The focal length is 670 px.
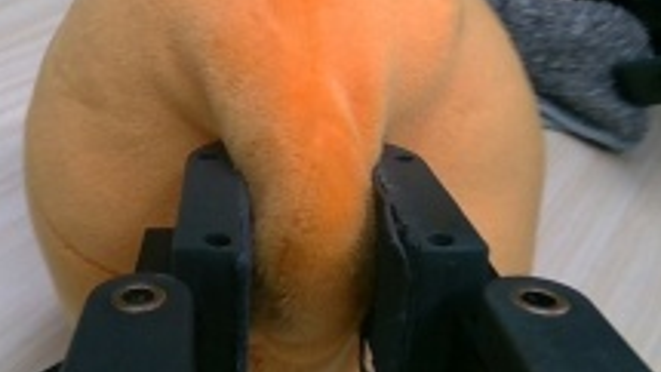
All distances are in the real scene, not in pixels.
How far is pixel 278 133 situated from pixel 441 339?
34 mm

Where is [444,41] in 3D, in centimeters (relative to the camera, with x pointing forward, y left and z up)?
(10.8, -1.8, 2.3)

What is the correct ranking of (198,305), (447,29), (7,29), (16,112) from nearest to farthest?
(198,305) → (447,29) → (16,112) → (7,29)

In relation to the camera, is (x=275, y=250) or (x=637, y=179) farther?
(x=637, y=179)

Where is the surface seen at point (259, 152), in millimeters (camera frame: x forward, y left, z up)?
(91, 10, 5)

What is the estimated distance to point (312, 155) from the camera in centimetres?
9.1

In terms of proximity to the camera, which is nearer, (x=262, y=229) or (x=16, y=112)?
(x=262, y=229)

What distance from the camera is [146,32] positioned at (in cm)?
9.8

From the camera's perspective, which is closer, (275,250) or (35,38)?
(275,250)

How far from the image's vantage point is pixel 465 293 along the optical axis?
8.1cm

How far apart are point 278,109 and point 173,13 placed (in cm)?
2.2

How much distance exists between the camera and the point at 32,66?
9.41 inches

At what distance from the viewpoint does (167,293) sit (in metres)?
0.07

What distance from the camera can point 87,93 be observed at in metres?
0.11

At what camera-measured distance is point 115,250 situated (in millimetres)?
114

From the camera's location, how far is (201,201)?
8.6 centimetres

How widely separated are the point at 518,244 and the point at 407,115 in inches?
1.58

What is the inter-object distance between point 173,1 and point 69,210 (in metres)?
0.04

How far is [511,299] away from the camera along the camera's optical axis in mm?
75

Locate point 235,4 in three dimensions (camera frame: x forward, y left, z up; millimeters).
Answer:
(94, 14, 26)

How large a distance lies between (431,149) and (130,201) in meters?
0.05

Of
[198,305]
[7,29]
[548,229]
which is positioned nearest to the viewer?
[198,305]
